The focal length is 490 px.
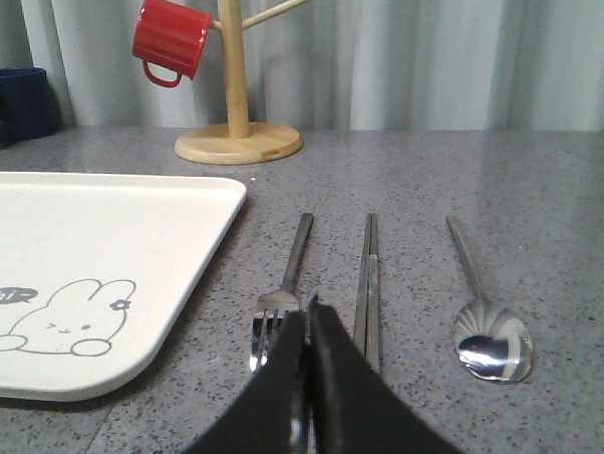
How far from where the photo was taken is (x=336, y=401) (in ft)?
0.250

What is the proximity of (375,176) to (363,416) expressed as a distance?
0.429m

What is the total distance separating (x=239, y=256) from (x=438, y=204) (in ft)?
0.604

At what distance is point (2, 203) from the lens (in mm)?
431

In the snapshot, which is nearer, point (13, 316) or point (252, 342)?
point (252, 342)

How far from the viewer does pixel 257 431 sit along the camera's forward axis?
0.226ft

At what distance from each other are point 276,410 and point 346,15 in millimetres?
601

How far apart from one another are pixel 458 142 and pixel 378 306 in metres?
0.368

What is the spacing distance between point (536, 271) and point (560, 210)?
4.50 inches

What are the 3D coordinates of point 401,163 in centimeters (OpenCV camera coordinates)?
(10.7, -6.8, 52.6)

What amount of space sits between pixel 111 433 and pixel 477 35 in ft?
1.895

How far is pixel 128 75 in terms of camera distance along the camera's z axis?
67.5 cm

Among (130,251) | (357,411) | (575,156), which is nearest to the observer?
(357,411)

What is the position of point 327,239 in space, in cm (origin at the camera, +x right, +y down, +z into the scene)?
(1.9, 0.9, 36.7)

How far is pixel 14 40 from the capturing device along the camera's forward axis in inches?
27.25

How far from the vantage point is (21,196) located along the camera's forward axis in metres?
0.445

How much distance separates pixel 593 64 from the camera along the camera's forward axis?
23.40 inches

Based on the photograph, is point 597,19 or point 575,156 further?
point 597,19

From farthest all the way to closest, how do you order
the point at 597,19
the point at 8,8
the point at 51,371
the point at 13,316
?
the point at 8,8 > the point at 597,19 > the point at 13,316 > the point at 51,371

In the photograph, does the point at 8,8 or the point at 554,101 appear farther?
the point at 8,8

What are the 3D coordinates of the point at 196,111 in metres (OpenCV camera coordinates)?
(-0.144, -0.156, 0.669)

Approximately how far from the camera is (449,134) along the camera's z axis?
0.627 meters

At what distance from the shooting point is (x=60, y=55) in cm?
66.7
